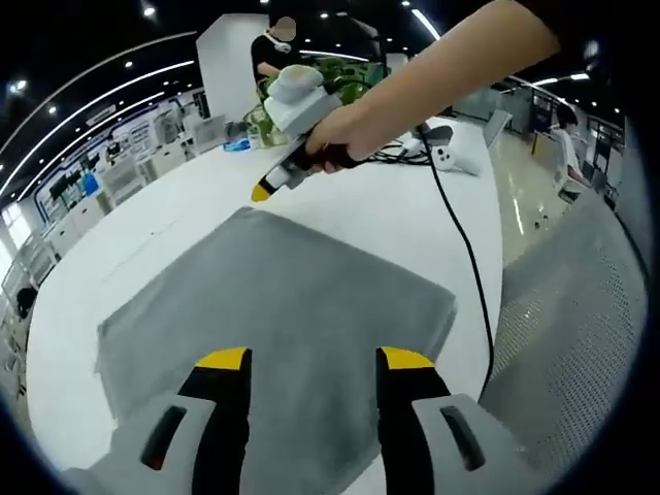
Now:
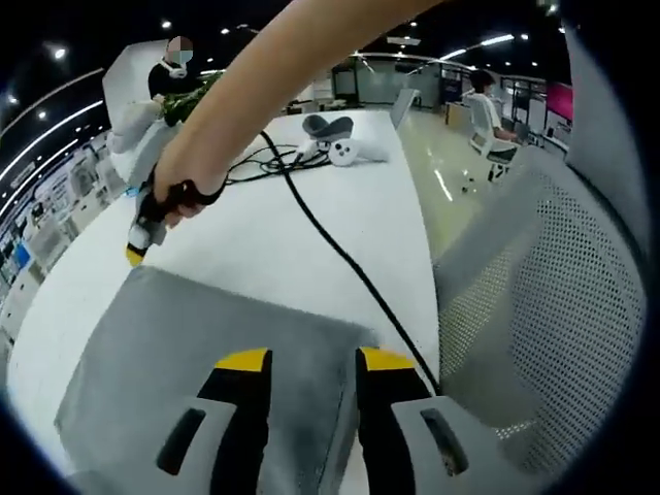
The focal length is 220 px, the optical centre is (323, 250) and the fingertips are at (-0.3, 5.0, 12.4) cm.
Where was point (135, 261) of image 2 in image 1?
[260, 197]
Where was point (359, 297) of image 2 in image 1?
[454, 268]
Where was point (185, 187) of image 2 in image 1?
[340, 148]
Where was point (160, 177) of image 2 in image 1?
[320, 134]
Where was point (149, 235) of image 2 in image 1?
[290, 177]
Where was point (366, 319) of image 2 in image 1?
[453, 288]
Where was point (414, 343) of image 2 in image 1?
[488, 318]
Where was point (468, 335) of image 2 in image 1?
[519, 337]
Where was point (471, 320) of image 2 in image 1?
[523, 324]
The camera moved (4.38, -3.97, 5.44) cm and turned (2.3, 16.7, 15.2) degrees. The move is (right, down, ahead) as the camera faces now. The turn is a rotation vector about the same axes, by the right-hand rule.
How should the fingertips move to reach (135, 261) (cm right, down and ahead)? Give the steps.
In image 1: (260, 197)
Lens distortion: too large to triangulate
Estimated depth ≈ 20.2 cm
Right of the camera ≈ -23.8 cm
Down from the camera ≈ 1.3 cm
From the fingertips = (right, down, depth) - fingertips = (-23.8, 1.3, 20.2) - (-0.3, 5.0, 12.4) = (-23.5, -3.7, 7.8) cm
Would the fingertips close on that exact spot? no
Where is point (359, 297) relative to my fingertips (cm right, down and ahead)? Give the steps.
In image 1: (454, 268)
Lens distortion: too large to triangulate
Estimated depth ≈ 21.0 cm
Right of the camera ≈ 3.6 cm
Down from the camera ≈ 4.6 cm
From the fingertips = (right, down, depth) - fingertips = (3.6, 4.6, 21.0) - (-0.3, 5.0, 12.4) = (3.9, -0.4, 8.6) cm
Would the fingertips close on that exact spot? no
